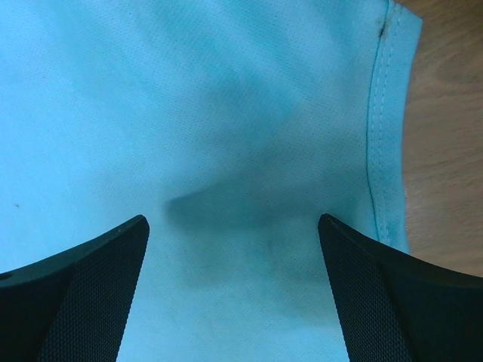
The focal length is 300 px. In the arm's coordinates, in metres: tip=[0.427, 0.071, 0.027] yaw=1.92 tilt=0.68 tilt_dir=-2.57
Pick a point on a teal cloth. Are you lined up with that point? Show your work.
Teal cloth: pixel (232, 121)
Going straight down, the gripper lands at: (236, 214)
Error right in the image ≈ -0.001 m
Error up in the image ≈ 0.049 m
Image right, in the arm's axes = (cos(yaw), sin(yaw)) = (cos(1.92), sin(1.92)) = (-0.342, 0.940)
Image up, in the arm's axes = (-sin(yaw), cos(yaw)) = (-0.940, -0.342)
Move = error right · image right + error up · image up = -0.001 · (-0.342, 0.940) + 0.049 · (-0.940, -0.342) = (-0.046, -0.018) m
Goal = tip + move = (0.427, 0.071) + (-0.046, -0.018) = (0.381, 0.053) m
Distance to move = √((-0.046)² + (-0.018)²) = 0.049 m
Lined up (within 0.02 m)? 0.049 ≥ 0.02, so no
